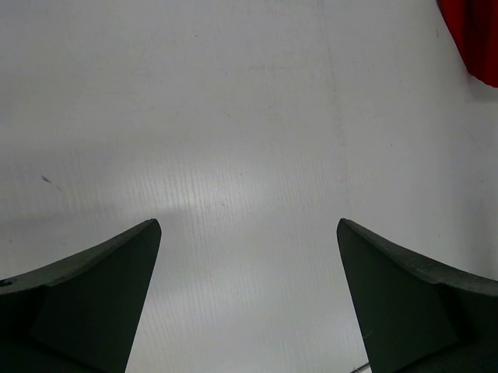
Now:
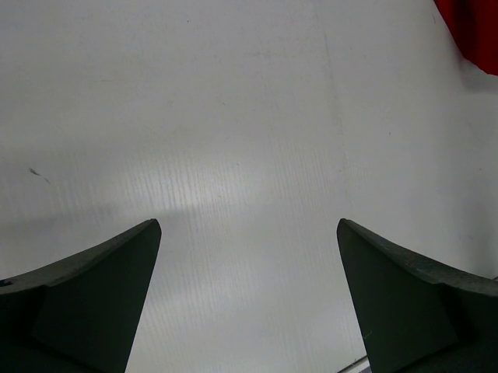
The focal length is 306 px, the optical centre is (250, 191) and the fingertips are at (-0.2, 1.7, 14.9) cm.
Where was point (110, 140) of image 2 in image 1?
[116, 146]
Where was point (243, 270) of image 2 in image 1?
[245, 276]
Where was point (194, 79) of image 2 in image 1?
[200, 92]
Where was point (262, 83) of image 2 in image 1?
[267, 96]
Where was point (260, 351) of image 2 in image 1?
[260, 357]
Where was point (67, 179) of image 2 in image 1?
[71, 181]
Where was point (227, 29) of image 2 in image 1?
[233, 43]
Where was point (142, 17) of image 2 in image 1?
[152, 32]
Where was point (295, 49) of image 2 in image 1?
[299, 62]
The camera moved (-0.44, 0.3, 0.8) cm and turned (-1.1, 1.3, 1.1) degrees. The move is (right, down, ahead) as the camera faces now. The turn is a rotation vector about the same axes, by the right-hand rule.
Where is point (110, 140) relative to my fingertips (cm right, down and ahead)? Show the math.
Same point in image 1: (116, 146)
Lens distortion: small
Without the rotation = (116, 146) rotated by (1.1, -1.3, -1.1) degrees = (106, 142)
Disparity in x = 106 - 110 = -4 px, too small to triangulate
Estimated depth ~ 24.4 cm
Right of the camera = (x - centre x) * depth / focal length = (110 - 250) * 24.4 / 306 = -11.2 cm
Down from the camera = (y - centre y) * depth / focal length = (140 - 191) * 24.4 / 306 = -4.1 cm
From the fingertips = (right, down, depth) - fingertips = (-11.2, -4.1, 24.4) - (-0.2, 1.7, 14.9) = (-11.0, -5.8, 9.5) cm
Is that point where the fingertips would close? no
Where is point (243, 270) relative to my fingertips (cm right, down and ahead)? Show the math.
Same point in image 1: (245, 276)
Lens distortion: small
Without the rotation = (245, 276) rotated by (1.1, -1.3, -1.1) degrees = (240, 270)
Disparity in x = 240 - 243 = -3 px, too small to triangulate
Estimated depth ~ 29.6 cm
Right of the camera = (x - centre x) * depth / focal length = (243 - 250) * 29.6 / 306 = -0.7 cm
Down from the camera = (y - centre y) * depth / focal length = (270 - 191) * 29.6 / 306 = 7.6 cm
From the fingertips = (right, down, depth) - fingertips = (-0.7, 7.6, 29.6) - (-0.2, 1.7, 14.9) = (-0.5, 5.9, 14.7) cm
Is that point where the fingertips would close? no
